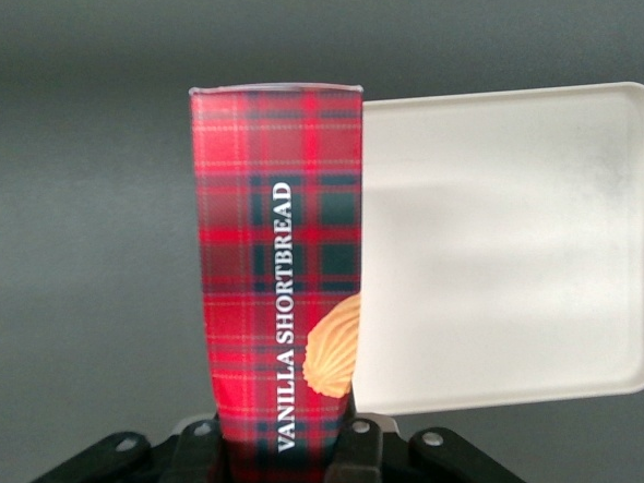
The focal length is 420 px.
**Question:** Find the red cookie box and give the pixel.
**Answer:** (277,281)

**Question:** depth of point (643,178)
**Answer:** Roughly 360 mm

